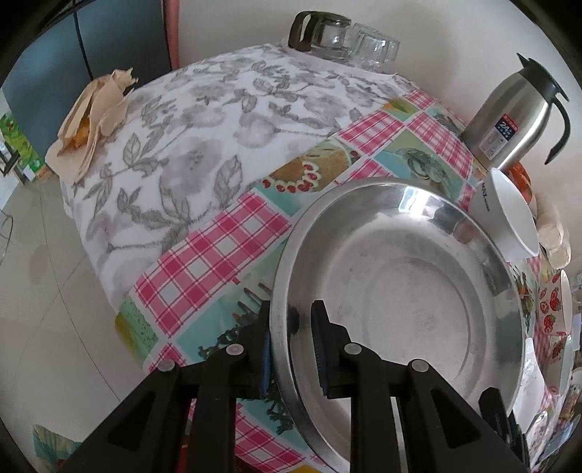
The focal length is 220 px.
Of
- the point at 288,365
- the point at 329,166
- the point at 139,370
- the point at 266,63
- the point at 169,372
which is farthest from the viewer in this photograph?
the point at 266,63

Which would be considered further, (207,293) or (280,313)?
(207,293)

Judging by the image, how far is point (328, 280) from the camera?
144 mm

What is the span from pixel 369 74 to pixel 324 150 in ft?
0.934

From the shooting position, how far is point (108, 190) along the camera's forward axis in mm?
164

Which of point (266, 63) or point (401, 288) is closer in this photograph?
point (401, 288)

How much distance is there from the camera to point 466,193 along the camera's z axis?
0.744ft

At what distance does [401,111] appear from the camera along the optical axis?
278 mm

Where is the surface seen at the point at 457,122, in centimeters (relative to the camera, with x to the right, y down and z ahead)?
(37.1, -28.5, 32.9)

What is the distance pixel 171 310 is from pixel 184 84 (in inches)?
13.08

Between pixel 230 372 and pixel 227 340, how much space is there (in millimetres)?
69

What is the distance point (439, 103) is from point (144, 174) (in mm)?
581

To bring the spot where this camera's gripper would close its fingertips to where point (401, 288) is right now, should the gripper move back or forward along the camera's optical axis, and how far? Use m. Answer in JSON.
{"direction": "forward", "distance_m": 0.019}

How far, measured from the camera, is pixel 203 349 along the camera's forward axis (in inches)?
4.93

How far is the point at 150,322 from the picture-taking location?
126 millimetres

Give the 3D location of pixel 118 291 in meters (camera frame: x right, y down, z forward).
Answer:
(-0.133, 0.032, 0.133)

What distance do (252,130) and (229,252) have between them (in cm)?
14.0

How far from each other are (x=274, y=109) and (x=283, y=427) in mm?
308

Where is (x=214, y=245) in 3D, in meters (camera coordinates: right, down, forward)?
(-0.054, -0.003, 0.155)

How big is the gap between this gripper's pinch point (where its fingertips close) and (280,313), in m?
0.033

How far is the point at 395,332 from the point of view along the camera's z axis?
0.135 meters

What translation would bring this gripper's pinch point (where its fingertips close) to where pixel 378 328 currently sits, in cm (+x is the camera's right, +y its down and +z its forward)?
(6.0, 1.7, 0.4)

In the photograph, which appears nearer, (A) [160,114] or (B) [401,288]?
(B) [401,288]

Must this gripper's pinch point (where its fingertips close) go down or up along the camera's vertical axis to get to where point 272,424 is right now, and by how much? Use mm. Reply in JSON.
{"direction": "down", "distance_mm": 75}

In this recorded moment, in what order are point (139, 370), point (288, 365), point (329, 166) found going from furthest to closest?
point (329, 166), point (139, 370), point (288, 365)

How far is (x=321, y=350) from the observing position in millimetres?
80

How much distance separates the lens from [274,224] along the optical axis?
0.170 metres
